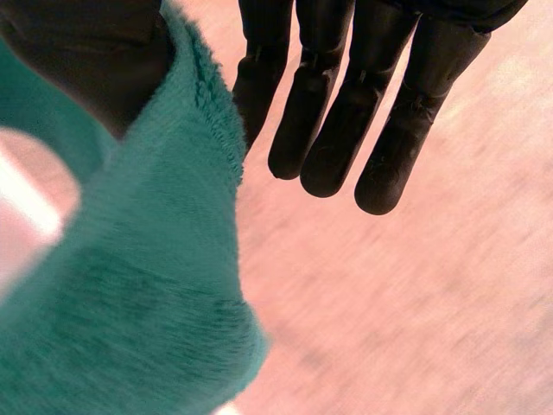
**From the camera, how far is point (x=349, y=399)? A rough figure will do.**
53 centimetres

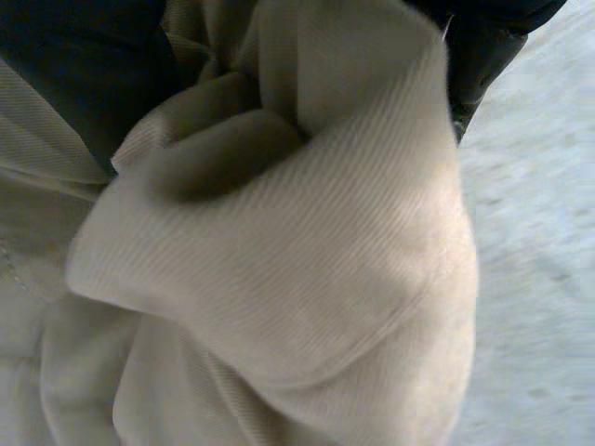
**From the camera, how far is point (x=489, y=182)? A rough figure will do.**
53 centimetres

